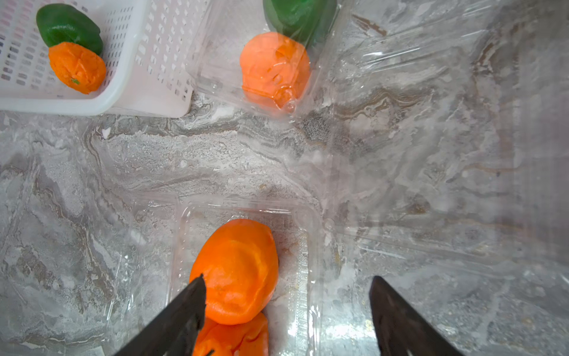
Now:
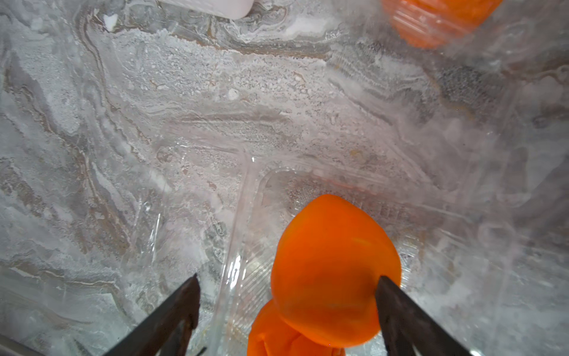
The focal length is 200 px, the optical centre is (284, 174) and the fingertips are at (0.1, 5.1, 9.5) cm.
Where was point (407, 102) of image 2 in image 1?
[287, 146]
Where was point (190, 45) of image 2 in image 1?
[155, 137]
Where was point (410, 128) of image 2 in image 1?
[292, 162]
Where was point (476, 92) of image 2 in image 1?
[324, 131]
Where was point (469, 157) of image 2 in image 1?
[330, 173]
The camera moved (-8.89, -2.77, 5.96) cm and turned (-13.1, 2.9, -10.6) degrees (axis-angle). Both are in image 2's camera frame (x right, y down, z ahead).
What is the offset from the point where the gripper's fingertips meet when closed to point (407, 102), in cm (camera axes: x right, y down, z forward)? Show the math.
Match in image 1: (287, 146)
Lens distortion: small
With the camera's turn undone = (287, 146) rotated by (13.1, -2.9, 10.6) degrees = (287, 97)
Parallax in x = 287 - 407 = -120 px
Pixels from centre = 287 - 284 = 3 px
Depth = (focal length * move right - pixels from centre * move ahead) / parallax = (200 * (-8.89) - 3 * 5.96) / (-120) = (-1778 - 17.88) / (-120) = -1795.88 / (-120) = 15.0 cm
Right of the camera: about 9.3 cm
Down from the camera: about -5.1 cm
Offset = (right, down, depth) - fingertips = (9.3, -5.1, 15.0) - (0.1, 5.1, 9.5) = (9.2, -10.2, 5.5) cm
Is that point where the fingertips would close? no
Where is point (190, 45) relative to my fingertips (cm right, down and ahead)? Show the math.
Match in image 1: (155, 137)
Lens distortion: small
With the camera's turn undone = (155, 137) rotated by (13.1, -2.9, 10.6) degrees = (142, 56)
Parallax in x = 142 - 190 = -48 px
Pixels from centre = 142 - 284 = -142 px
Depth = (focal length * move right - pixels from centre * move ahead) / parallax = (200 * (-8.89) - (-142) * 5.96) / (-48) = (-1778 - (-846.32)) / (-48) = -931.68 / (-48) = 19.4 cm
Right of the camera: about -9.2 cm
Down from the camera: about -11.7 cm
Offset = (right, down, depth) - fingertips = (-9.2, -11.7, 19.4) - (0.1, 5.1, 9.5) = (-9.3, -16.8, 9.9) cm
Is that point where the fingertips would close? no
